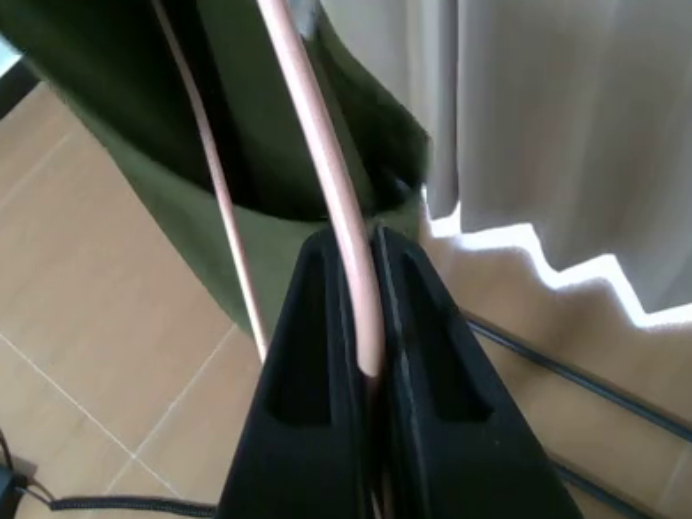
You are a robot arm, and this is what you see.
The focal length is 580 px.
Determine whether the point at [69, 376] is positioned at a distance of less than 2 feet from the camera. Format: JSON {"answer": false}
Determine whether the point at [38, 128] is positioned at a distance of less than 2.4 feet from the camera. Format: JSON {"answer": false}
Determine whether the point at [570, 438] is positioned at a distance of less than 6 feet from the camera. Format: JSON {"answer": true}
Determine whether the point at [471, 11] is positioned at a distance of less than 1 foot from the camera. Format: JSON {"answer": false}
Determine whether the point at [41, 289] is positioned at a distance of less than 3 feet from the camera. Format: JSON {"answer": false}
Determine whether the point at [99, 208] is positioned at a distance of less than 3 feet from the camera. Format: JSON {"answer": false}
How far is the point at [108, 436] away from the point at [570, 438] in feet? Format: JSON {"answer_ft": 2.8}
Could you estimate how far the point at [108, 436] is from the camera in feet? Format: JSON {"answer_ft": 3.7}
